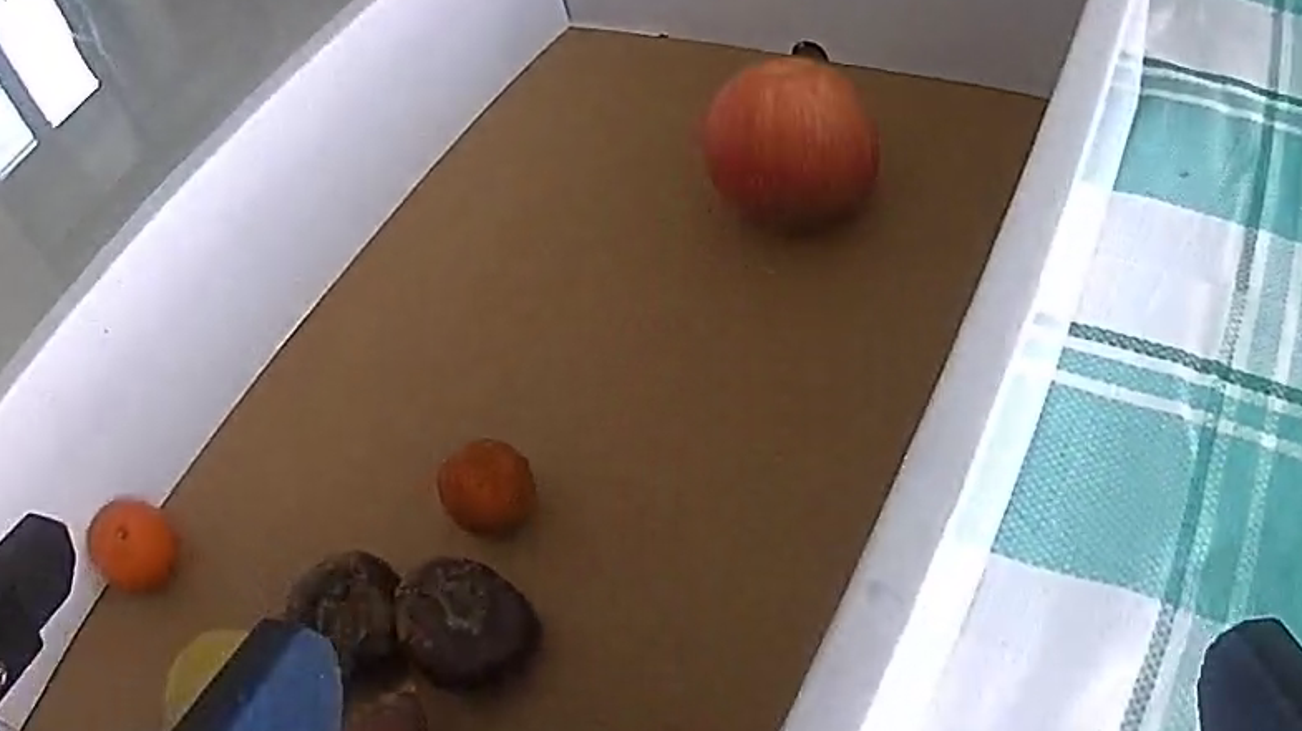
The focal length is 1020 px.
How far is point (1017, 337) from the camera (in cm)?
24.4
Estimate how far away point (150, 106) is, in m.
1.72
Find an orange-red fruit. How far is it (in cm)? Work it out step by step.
Location: (790, 140)
Endpoints: (748, 68), (829, 224)
Span in the image = sqrt((829 - 748)^2 + (224 - 68)^2) = 176 px
Physical span: about 6.8 cm
Depth = focal length * physical span / span in the image = 1020 * 6.8 / 176 = 39.4 cm
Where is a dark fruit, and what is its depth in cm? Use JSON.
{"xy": [466, 625], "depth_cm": 29.2}
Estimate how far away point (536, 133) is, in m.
0.47
